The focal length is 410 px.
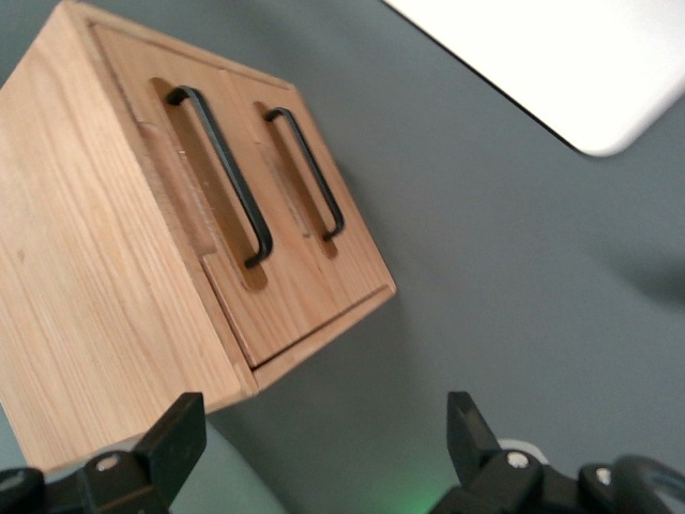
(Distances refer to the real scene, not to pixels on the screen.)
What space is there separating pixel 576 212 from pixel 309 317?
0.335m

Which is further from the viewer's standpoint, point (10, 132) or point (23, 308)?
point (23, 308)

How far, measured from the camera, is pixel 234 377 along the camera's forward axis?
28.6 centimetres

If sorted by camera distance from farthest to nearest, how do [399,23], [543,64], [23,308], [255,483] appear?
[255,483] → [399,23] → [543,64] → [23,308]

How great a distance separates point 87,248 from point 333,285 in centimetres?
23.5

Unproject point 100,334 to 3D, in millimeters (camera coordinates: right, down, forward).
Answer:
(-207, 65, 343)

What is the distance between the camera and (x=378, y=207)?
58.4 centimetres

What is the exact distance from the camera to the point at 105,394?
35.4cm

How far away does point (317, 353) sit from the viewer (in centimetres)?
67.5

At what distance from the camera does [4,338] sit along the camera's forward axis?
0.411 m

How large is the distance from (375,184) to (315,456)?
0.481 metres

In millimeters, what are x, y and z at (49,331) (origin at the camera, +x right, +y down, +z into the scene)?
(-273, 68, 375)

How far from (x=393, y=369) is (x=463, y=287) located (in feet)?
0.559

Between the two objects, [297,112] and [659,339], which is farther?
[297,112]

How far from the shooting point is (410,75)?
0.532 meters

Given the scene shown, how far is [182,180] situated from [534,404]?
0.505 m

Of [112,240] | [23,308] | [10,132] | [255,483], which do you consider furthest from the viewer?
[255,483]

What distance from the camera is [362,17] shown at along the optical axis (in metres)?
0.544

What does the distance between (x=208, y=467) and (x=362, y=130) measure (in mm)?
717

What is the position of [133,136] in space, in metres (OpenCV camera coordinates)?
(-0.158, -0.089, 0.301)

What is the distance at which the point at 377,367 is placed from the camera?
2.077 feet

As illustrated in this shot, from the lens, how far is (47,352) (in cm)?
38.3
